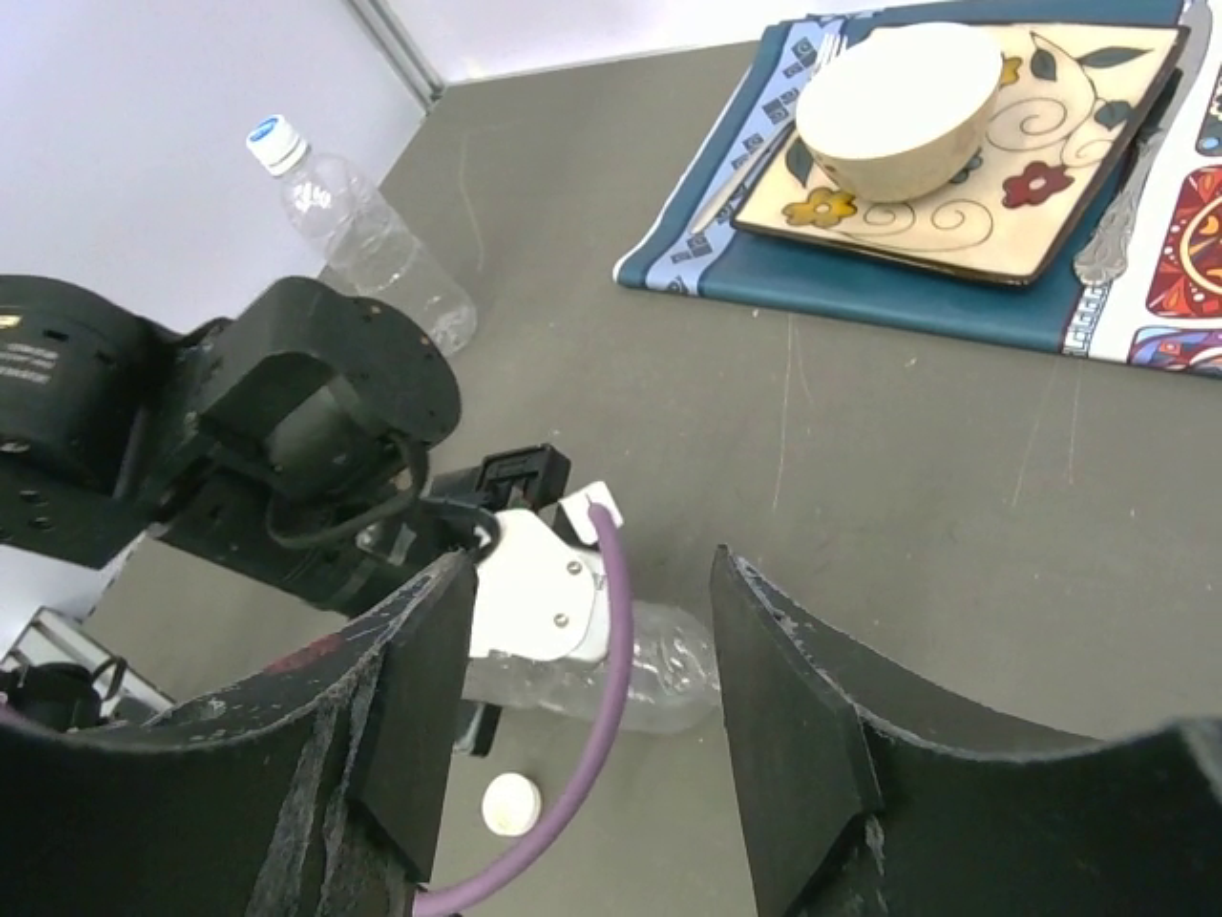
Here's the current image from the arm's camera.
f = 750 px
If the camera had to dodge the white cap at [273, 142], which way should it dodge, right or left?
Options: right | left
right
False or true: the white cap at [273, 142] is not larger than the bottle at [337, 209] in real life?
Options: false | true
true
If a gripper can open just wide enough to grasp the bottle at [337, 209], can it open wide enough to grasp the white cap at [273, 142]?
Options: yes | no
yes
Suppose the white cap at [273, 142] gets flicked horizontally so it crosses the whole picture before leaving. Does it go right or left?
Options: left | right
right
